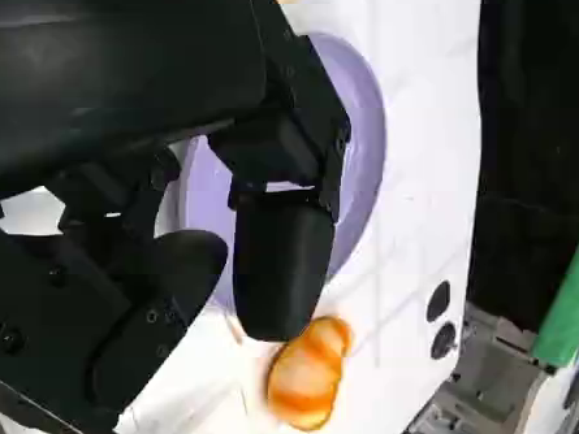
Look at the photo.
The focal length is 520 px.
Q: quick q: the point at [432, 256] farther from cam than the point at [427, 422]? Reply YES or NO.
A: NO
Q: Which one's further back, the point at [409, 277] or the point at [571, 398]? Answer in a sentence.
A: Ranking the point at [409, 277] and the point at [571, 398] by depth, the farther comes out as the point at [571, 398].
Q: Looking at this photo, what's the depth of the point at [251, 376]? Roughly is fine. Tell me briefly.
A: The point at [251, 376] is at a depth of 16 inches.
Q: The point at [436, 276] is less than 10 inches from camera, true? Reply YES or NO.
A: NO
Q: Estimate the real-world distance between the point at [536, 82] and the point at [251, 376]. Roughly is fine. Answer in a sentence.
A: Measured point to point, the point at [536, 82] and the point at [251, 376] are 28 inches apart.
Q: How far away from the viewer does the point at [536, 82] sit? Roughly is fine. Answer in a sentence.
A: The point at [536, 82] has a depth from the camera of 34 inches.
